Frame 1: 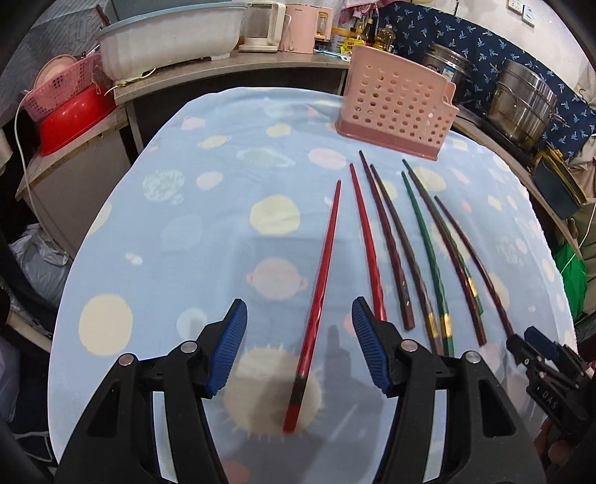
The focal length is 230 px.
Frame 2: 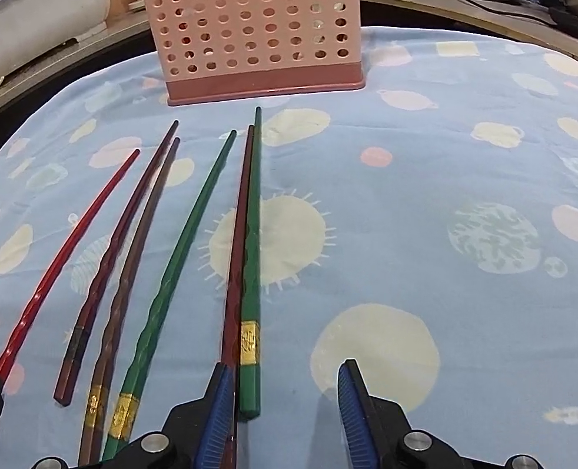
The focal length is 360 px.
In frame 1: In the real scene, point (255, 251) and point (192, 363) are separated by 12 cm, point to point.
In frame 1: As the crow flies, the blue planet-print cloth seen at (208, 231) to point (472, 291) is 26 cm.
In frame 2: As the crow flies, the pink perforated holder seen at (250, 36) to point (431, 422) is 30 cm.
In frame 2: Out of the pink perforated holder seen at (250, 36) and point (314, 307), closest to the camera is point (314, 307).
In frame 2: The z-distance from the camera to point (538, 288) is 14 cm.
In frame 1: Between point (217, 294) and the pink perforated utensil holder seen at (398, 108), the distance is 33 cm.
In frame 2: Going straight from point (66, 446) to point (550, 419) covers 20 cm.
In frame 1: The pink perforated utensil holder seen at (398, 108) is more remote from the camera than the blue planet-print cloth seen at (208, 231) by 8 cm.
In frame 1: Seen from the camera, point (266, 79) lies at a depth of 54 cm.
